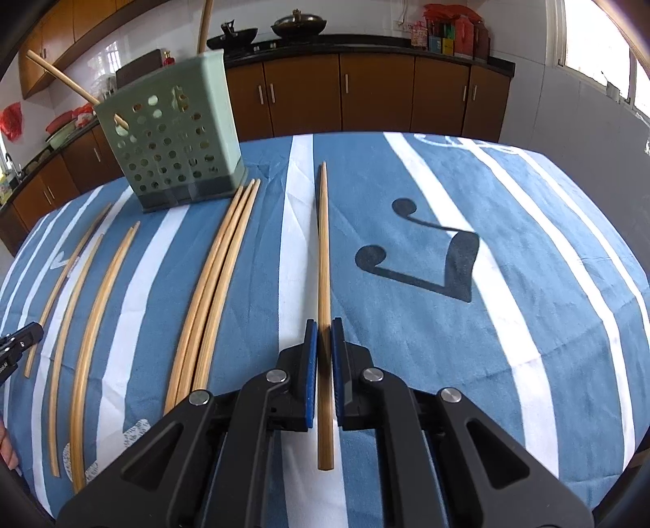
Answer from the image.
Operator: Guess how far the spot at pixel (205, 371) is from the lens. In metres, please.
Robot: That's 0.119 m.
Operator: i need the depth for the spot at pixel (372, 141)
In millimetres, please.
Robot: About 307 mm.
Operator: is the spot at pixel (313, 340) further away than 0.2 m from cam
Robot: no
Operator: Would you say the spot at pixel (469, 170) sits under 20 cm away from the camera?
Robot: no
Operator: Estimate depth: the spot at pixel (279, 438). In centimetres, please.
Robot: The depth is 9.9 cm.
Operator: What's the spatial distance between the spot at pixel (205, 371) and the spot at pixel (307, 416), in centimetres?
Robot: I get 8.3 cm.
